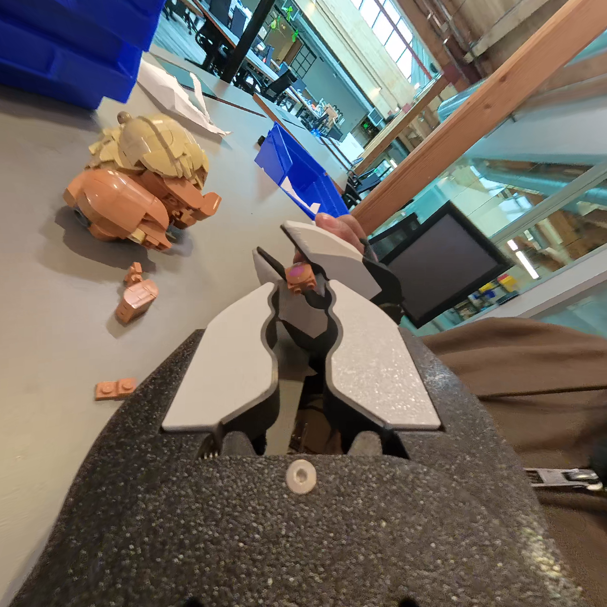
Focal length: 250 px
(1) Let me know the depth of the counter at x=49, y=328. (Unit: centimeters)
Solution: 13 centimeters
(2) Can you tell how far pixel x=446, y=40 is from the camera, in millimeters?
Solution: 4186 millimeters
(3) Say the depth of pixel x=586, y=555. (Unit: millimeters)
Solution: 119 millimeters
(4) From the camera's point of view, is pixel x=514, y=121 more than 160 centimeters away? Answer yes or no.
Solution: Yes
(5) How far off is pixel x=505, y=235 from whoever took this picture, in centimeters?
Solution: 254 centimeters
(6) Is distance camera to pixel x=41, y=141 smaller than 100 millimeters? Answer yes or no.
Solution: No
